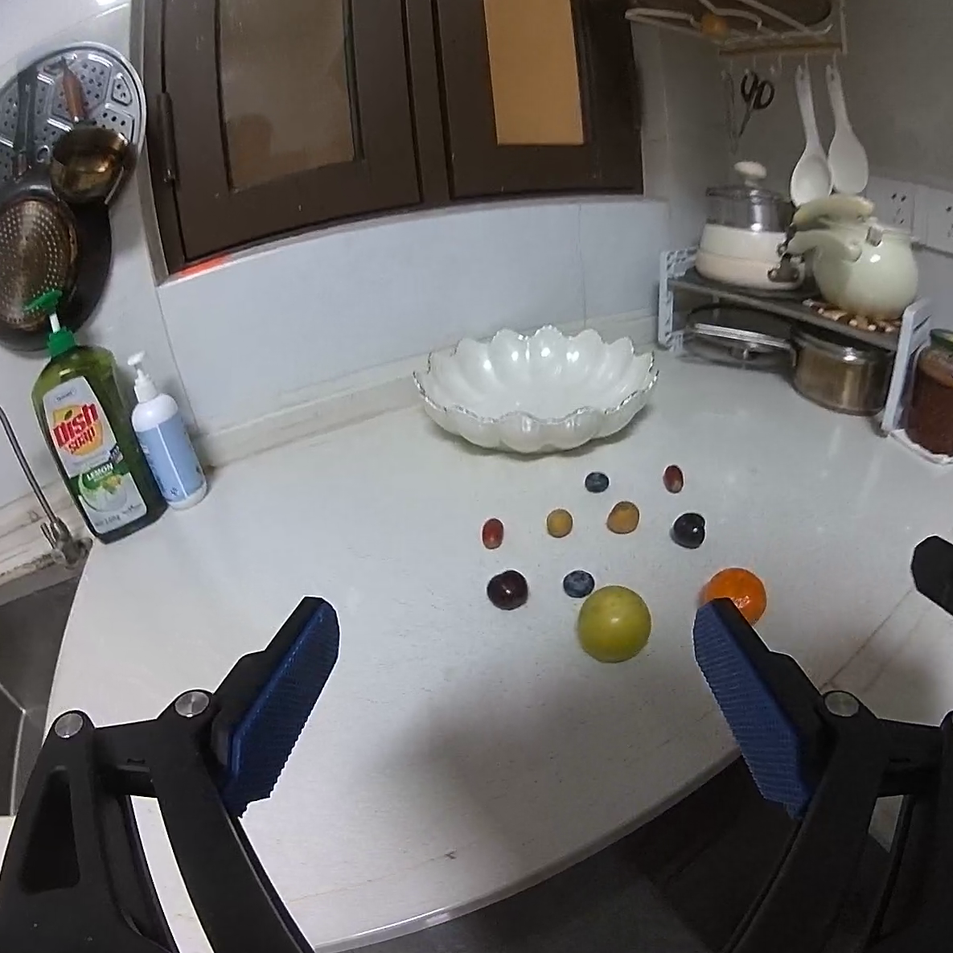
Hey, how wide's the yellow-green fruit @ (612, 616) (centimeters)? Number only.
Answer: 4.6
